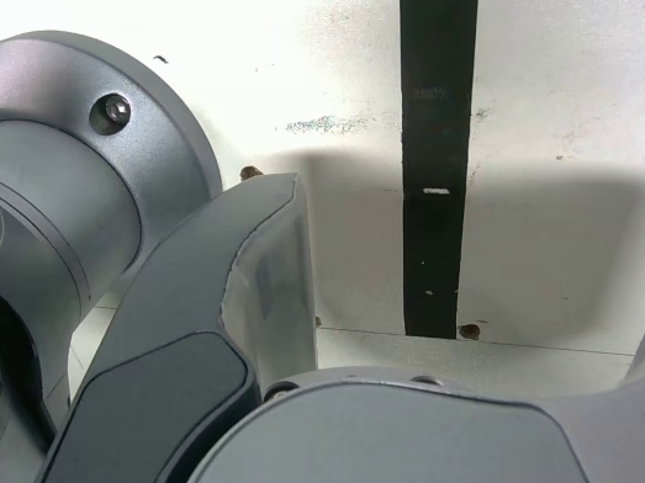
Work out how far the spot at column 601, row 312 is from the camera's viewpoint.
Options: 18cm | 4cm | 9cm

18cm

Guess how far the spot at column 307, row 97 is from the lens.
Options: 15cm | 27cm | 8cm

15cm

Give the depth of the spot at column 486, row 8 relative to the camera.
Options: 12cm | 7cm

12cm

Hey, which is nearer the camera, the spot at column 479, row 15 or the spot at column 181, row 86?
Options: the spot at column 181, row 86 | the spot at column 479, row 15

the spot at column 479, row 15

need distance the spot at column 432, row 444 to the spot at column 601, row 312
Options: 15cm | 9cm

15cm

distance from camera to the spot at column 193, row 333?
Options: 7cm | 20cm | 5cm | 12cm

7cm

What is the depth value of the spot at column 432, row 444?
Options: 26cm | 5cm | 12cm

5cm

